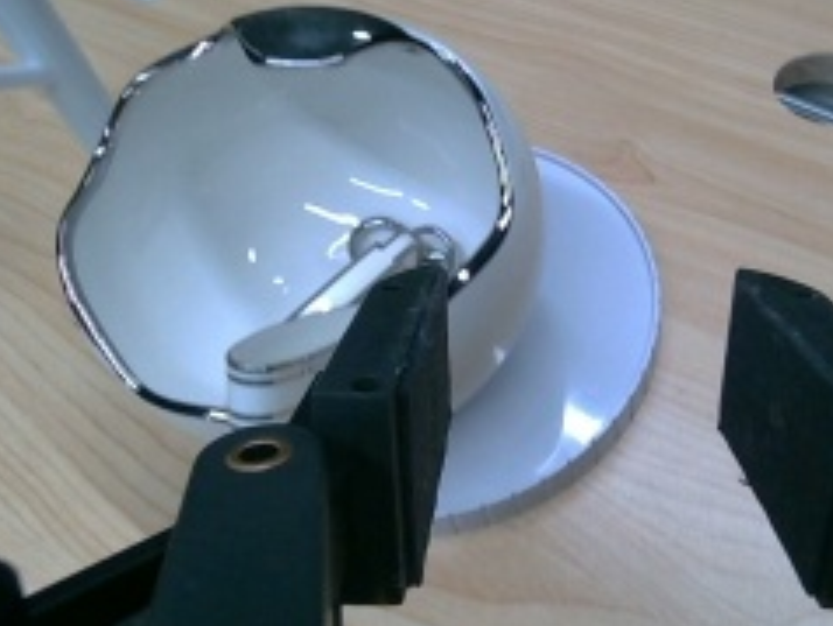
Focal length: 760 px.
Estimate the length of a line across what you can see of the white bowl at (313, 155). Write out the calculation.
True size ≈ 13.4 cm
Edges: (59, 232), (537, 192)
Size in the image = √((537 − 59)² + (232 − 192)²) = 480 px
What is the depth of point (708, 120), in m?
0.341
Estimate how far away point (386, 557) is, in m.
0.078
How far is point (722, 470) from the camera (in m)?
0.247
